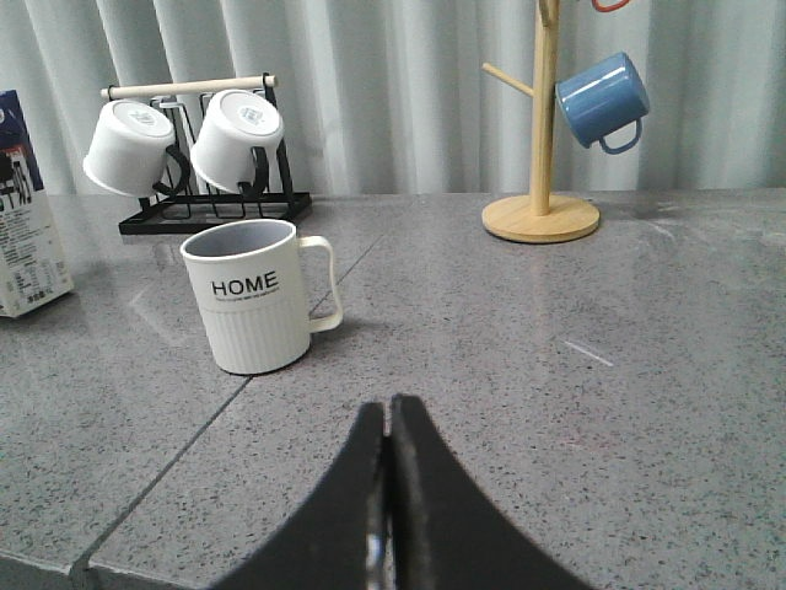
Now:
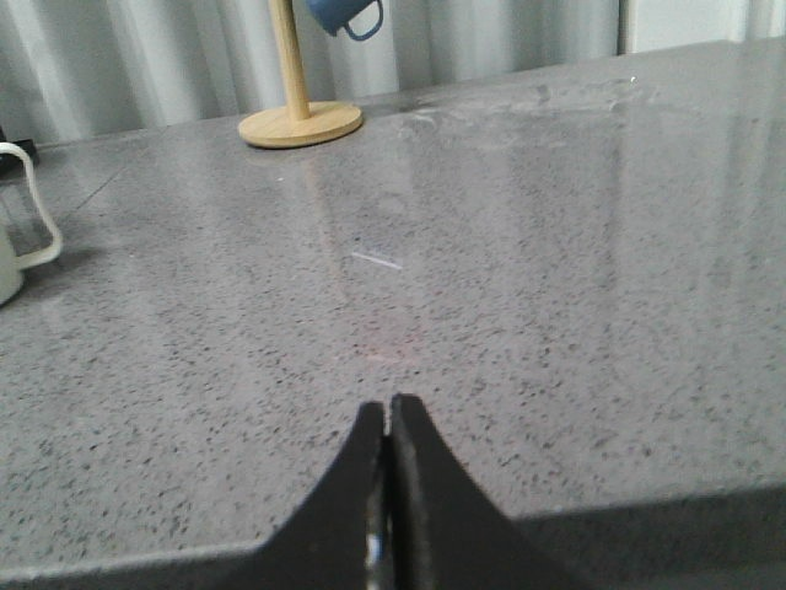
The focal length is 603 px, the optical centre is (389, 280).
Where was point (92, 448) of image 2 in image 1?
hidden
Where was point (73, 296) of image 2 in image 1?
[348, 366]
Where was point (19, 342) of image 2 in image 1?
[311, 401]
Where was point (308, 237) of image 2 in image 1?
[542, 354]
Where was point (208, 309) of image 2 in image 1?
[454, 410]
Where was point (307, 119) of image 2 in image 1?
[546, 216]
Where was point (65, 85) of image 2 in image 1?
[343, 151]
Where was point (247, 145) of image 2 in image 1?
[488, 233]
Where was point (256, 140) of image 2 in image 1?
[497, 231]
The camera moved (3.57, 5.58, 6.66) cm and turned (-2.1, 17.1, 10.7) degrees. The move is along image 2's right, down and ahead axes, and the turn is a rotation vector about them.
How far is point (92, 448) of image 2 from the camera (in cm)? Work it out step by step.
In image 1: hidden, so can't triangulate
Estimated depth ≈ 24.0 cm
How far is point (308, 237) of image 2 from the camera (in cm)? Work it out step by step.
In image 1: (542, 354)
Lens distortion: small
With the camera's turn undone = (542, 354) rotated by (2.1, -17.1, -10.7) degrees = (368, 317)
Disparity in y = 317 - 237 = 80 px
Pixels from centre = 317 - 280 = 37 px
Depth = (focal length × move down - pixels from centre × move ahead) / disparity = (603 × 5.58 - 37 × 6.66) / 80 = (3364.74 - 246.42) / 80 = 3118.32 / 80 = 39.0 cm
